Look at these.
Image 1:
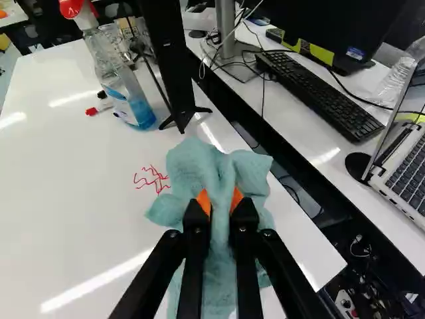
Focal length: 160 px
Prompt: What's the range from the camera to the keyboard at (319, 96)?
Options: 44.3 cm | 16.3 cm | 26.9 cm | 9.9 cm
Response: 44.3 cm

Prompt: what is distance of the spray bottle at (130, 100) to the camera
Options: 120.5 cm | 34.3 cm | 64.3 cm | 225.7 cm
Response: 34.3 cm

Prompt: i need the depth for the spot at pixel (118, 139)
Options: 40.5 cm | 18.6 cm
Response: 40.5 cm

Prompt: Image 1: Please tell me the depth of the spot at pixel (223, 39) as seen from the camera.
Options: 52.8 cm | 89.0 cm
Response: 52.8 cm

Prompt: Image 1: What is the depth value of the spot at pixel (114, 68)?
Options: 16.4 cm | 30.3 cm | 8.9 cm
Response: 30.3 cm

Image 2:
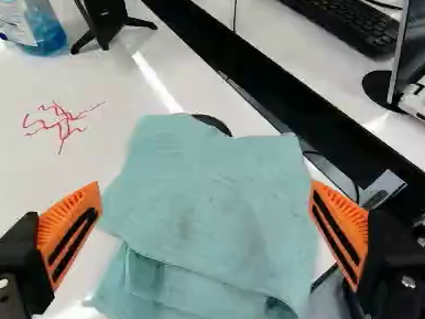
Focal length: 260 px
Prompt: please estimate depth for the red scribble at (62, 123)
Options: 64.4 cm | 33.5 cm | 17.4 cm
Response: 33.5 cm

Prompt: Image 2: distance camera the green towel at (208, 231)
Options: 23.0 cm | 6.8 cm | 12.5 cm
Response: 23.0 cm

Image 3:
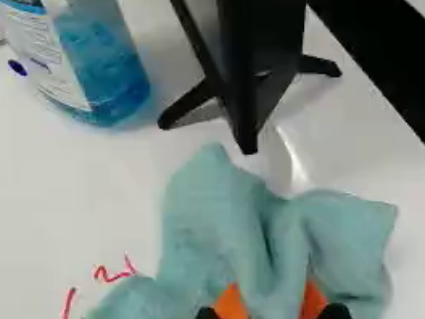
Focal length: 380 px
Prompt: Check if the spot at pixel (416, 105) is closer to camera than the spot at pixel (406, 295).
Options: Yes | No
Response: No

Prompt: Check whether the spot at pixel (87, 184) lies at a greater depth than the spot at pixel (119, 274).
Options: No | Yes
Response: Yes

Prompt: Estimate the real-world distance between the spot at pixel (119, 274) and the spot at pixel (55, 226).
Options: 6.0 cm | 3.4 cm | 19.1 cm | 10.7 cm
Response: 6.0 cm

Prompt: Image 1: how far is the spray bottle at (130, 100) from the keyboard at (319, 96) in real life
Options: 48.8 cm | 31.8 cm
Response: 48.8 cm

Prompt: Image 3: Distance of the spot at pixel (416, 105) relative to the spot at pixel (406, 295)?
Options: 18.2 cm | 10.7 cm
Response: 18.2 cm

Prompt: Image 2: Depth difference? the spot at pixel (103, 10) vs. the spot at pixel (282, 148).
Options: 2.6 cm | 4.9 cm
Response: 4.9 cm

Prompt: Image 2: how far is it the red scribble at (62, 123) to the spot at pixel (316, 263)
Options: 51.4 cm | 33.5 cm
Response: 33.5 cm

